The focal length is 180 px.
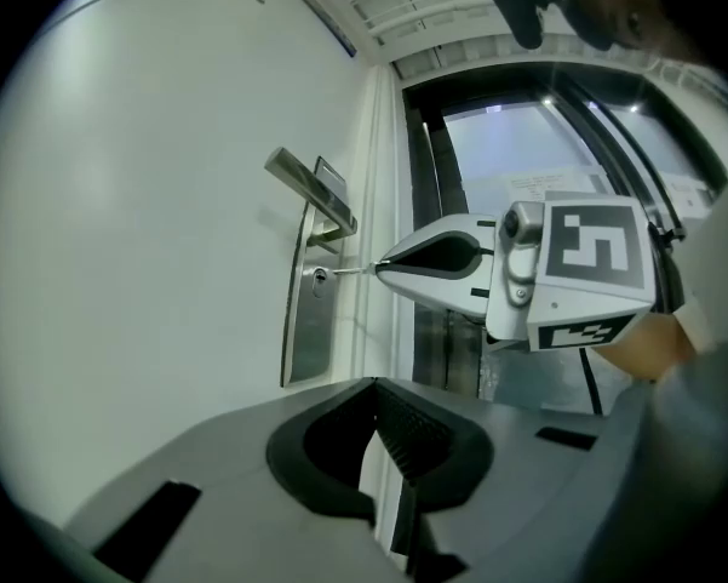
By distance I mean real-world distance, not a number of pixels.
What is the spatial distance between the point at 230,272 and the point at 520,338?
233mm

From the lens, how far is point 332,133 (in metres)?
0.26

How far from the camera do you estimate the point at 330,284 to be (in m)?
0.24

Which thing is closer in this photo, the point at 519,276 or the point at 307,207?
the point at 519,276

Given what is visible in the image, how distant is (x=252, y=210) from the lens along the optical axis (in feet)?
0.53

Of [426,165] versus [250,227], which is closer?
[250,227]

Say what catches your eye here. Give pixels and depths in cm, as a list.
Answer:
- keyhole (319, 275): 22.4 cm
- key (348, 272): 25.0 cm

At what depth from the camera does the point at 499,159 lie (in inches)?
20.38

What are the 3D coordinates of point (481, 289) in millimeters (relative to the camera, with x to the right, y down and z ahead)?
(86, -2, 119)

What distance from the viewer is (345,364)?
24.1cm

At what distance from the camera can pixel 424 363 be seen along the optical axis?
17.73 inches

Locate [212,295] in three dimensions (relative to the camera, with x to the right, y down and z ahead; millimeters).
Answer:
(-129, 4, 132)

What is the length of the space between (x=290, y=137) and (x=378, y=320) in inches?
11.60

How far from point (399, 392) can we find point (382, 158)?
431 mm

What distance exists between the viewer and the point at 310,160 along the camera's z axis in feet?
0.74

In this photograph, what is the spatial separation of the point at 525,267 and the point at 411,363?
0.40 metres

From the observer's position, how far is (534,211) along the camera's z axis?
0.09m
